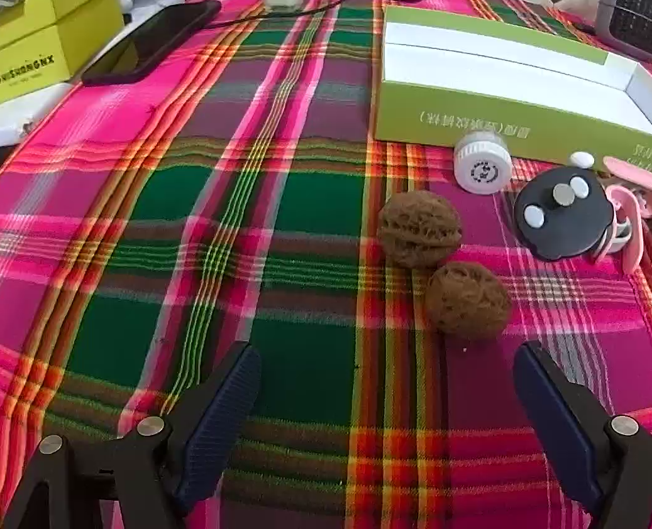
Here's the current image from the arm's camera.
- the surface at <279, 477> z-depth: 0.104 m
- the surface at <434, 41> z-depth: 0.266 m
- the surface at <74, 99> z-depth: 0.251 m
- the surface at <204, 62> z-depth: 0.265 m
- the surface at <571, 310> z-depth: 0.132 m
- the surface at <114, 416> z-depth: 0.114 m
